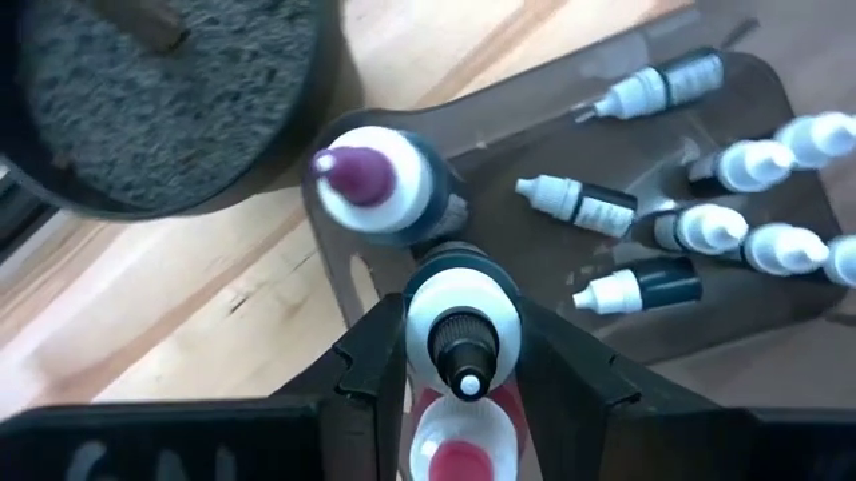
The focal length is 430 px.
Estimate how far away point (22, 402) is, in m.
0.25
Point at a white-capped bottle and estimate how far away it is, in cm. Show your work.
Location: (705, 229)
Edges: (701, 205), (701, 253)
Span in the image = 253 - 205 = 48 px
Physical span ≈ 1.8 cm
Depth = focal length · physical span / span in the image = 430 · 1.8 / 48 = 16.1 cm
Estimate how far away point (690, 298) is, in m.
0.17
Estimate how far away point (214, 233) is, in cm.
22.6
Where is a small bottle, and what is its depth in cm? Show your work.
Location: (583, 205)
Edges: (517, 186), (632, 219)
Span in the image = √((632 - 517)² + (219 - 186)²) = 120 px
Physical span ≈ 4.9 cm
Depth = focal length · physical span / span in the image = 430 · 4.9 / 120 = 17.6 cm
